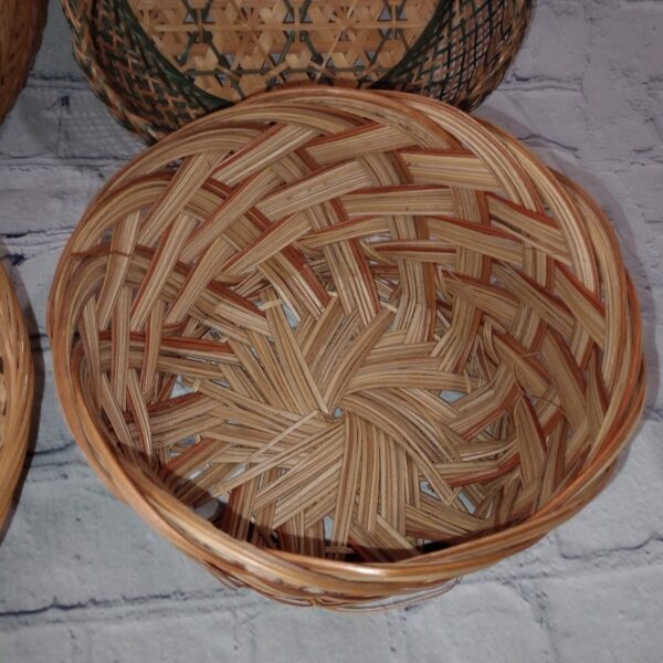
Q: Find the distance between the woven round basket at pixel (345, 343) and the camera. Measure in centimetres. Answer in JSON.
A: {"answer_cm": 58.9}
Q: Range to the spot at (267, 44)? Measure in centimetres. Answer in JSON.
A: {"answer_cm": 61.9}
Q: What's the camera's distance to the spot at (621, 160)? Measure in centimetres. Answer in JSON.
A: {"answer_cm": 64.4}
